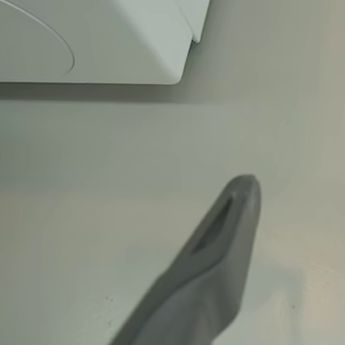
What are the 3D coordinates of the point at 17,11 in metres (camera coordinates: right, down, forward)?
(-0.085, -0.093, 0.316)

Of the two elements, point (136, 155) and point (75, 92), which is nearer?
point (136, 155)

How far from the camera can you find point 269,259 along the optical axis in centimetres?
30.8

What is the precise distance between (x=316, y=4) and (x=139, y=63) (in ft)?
0.544

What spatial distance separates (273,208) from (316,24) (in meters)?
0.168

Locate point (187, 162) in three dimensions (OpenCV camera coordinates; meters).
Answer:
(0.010, -0.008, 0.365)

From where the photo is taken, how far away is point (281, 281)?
298 millimetres

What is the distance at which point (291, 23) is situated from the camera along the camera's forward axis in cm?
39.6

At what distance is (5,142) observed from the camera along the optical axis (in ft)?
1.412

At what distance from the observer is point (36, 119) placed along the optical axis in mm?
430

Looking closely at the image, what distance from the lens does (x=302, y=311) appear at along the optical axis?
284mm

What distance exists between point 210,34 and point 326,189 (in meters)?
0.179

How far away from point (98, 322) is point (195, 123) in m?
0.154

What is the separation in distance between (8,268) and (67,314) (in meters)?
0.059

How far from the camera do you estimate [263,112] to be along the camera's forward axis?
1.191 ft

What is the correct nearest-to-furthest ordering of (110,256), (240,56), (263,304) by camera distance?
(263,304) < (110,256) < (240,56)

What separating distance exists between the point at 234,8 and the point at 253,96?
0.099 metres

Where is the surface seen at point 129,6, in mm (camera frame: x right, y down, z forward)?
(-23, -97, 301)

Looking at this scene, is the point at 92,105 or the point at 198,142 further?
the point at 92,105

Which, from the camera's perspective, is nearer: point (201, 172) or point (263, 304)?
point (263, 304)

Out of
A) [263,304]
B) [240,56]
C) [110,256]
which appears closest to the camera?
[263,304]

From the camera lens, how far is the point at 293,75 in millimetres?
370

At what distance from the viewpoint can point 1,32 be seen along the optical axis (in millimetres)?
341
